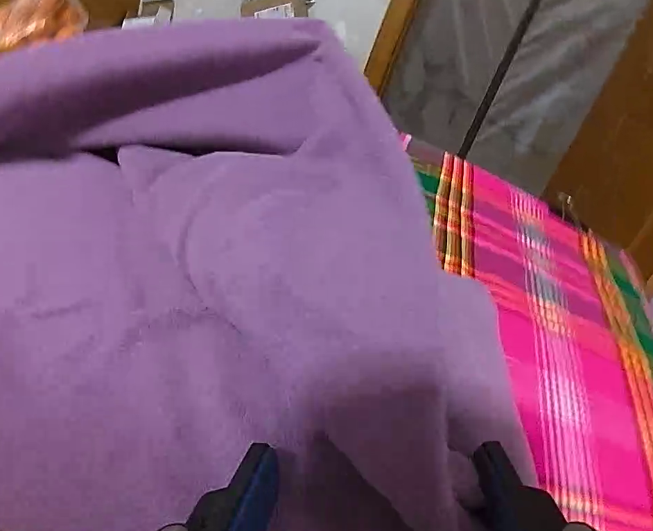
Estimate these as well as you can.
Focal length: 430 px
Question: Which of the spot at pixel (51, 293) and the spot at pixel (590, 57) is at the front, depth-wise?
Answer: The spot at pixel (51, 293) is closer to the camera.

Question: Camera-wise, the spot at pixel (40, 150) or the spot at pixel (371, 519), which is closer?
Answer: The closer one is the spot at pixel (371, 519).

Question: Please estimate how far the spot at pixel (51, 293) lies from the spot at pixel (371, 519).
Answer: The distance is about 144 mm.

Question: The spot at pixel (275, 353) nearer to the lens than the spot at pixel (518, 366)?
Answer: yes

Question: What distance separates the spot at pixel (109, 426) from the camera?
Answer: 114 mm, roughly.

